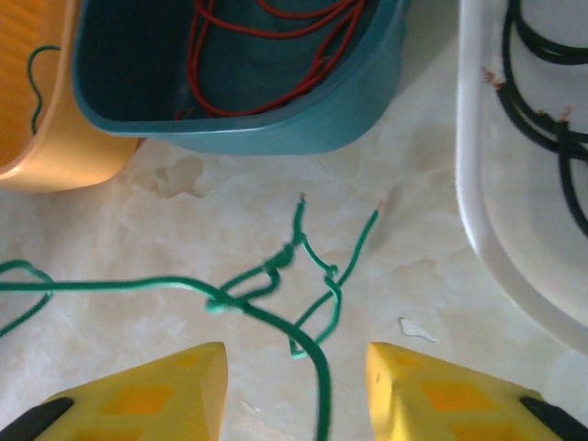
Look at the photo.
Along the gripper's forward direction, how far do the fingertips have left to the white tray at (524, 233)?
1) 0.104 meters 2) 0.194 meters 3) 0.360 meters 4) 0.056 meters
4
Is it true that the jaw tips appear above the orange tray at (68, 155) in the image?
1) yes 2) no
2
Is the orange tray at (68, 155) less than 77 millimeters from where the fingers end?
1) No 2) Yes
1
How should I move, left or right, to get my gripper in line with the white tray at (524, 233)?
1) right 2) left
1
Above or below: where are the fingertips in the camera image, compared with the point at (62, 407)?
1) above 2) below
1
